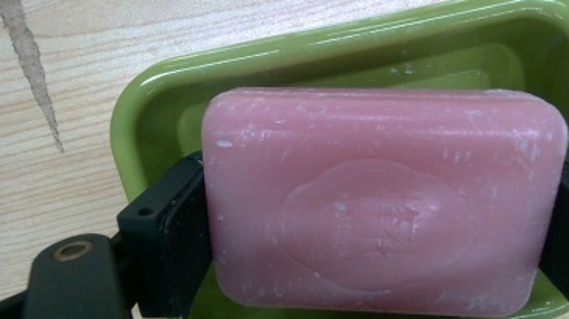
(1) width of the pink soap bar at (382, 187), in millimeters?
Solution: 50 millimeters
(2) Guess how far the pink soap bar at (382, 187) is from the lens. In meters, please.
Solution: The camera is 0.068 meters from the pink soap bar at (382, 187).
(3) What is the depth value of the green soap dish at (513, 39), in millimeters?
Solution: Estimated at 95 millimeters.
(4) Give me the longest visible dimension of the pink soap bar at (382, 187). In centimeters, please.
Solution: It measures roughly 7.3 centimeters.
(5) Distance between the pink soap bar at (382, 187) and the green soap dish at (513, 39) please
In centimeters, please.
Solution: Just about 6.3 centimeters.
